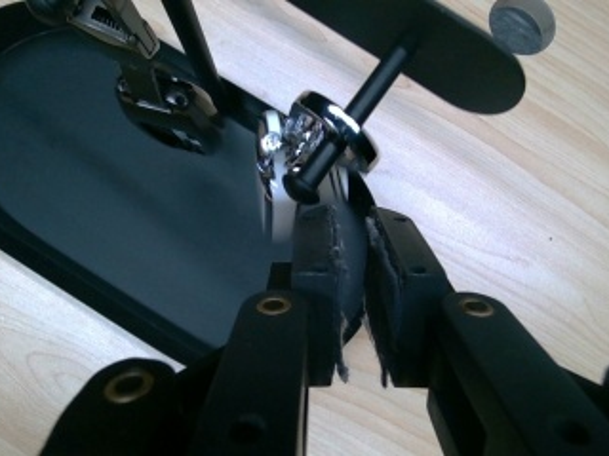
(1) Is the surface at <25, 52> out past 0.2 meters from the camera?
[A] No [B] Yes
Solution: B
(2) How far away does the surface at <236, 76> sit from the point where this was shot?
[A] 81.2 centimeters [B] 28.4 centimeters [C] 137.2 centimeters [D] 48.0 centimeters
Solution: B
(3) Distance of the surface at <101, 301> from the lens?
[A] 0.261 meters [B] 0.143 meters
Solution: A
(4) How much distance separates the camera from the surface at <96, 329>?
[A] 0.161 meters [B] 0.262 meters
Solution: B
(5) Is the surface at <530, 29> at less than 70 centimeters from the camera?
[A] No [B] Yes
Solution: B
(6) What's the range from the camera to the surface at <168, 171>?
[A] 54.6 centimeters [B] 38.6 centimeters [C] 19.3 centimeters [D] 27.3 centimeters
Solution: D
